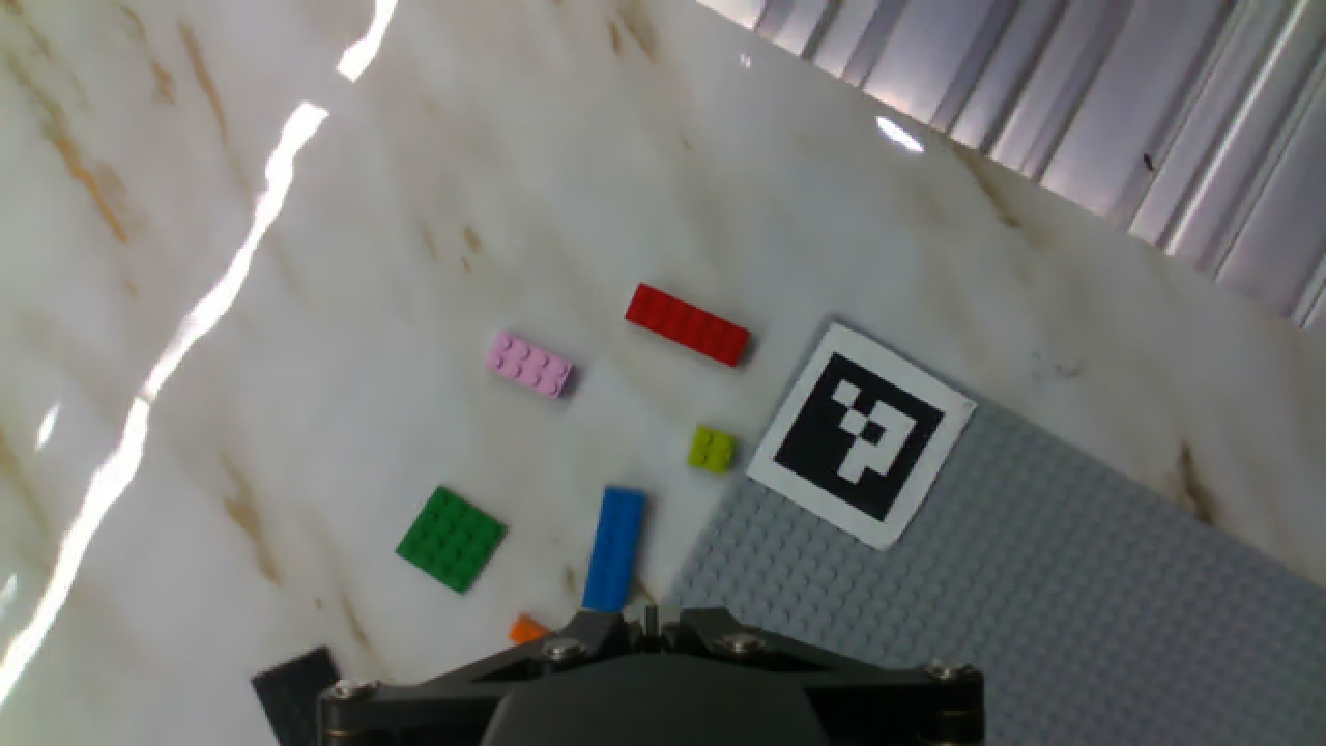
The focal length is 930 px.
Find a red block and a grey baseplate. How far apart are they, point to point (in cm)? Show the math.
Red block: pixel (688, 324), depth ≈ 36.8 cm
Grey baseplate: pixel (1078, 601), depth ≈ 37.2 cm
Difference in the image plane ≈ 18.9 cm
Depth difference = 37.2 − 36.8 = 0.4 cm
Total distance = √(difference in the image plane² + depth difference²) = √(18.9² + 0.4²) = 18.9 cm
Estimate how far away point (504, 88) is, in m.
0.377
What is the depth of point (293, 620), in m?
0.378
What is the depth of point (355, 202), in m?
0.378
